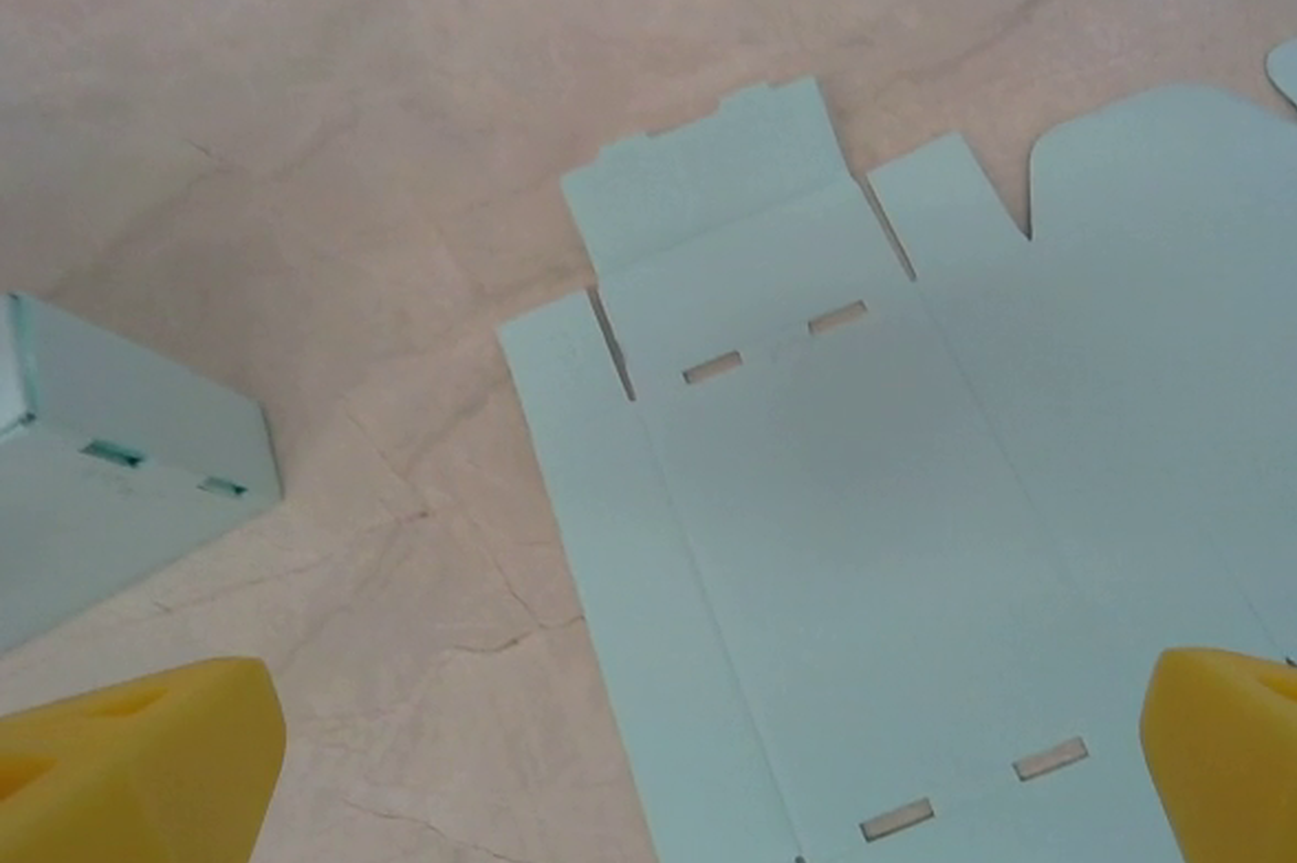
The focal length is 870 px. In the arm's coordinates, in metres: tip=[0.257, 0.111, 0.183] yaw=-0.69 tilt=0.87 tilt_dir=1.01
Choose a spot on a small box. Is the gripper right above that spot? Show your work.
Small box: pixel (135, 459)
Going straight down, the gripper lands at: (798, 727)
Offset right in the picture ≈ -0.178 m
Offset up in the picture ≈ 0.071 m
Picture right, in the arm's axes = (cos(yaw), sin(yaw)) = (cos(-0.69), sin(-0.69)) = (0.771, -0.637)
Picture up, in the arm's axes = (-sin(yaw), cos(yaw)) = (0.637, 0.771)
Move = offset right × picture right + offset up × picture up = -0.178 × (0.771, -0.637) + 0.071 × (0.637, 0.771) = (-0.092, 0.168) m
New position = tip + move = (0.257, 0.111) + (-0.092, 0.168) = (0.165, 0.279) m
Distance to move = √((-0.092)² + 0.168²) = 0.192 m
Lined up (within 0.02 m)? 0.192 ≥ 0.02, so no
